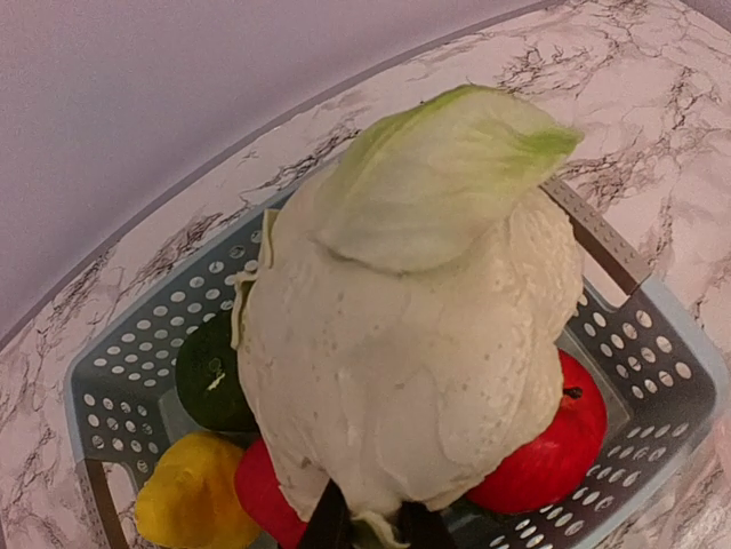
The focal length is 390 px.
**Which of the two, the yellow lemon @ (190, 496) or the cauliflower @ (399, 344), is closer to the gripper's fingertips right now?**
The cauliflower

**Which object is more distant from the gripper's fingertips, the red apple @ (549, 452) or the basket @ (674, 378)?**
The basket

